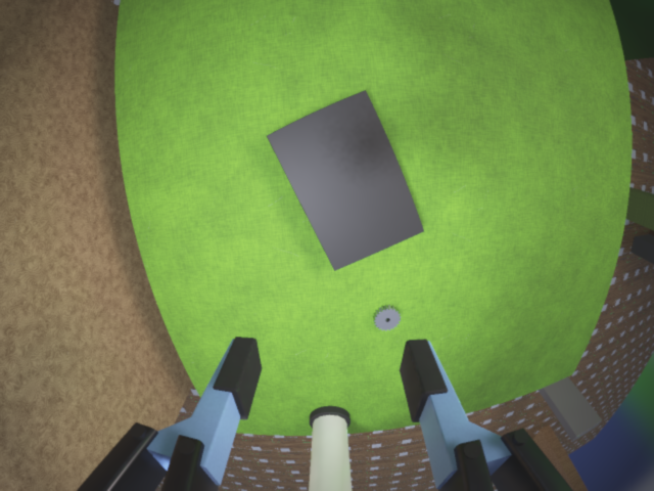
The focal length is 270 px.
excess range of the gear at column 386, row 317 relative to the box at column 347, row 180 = 8.3 centimeters
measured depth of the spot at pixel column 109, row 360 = 41.4 centimeters
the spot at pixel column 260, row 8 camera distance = 27.3 centimeters
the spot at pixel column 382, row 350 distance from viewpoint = 45.7 centimeters
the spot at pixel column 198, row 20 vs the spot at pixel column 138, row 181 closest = the spot at pixel column 198, row 20
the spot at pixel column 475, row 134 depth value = 33.4 centimeters
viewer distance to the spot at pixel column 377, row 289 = 41.5 centimeters
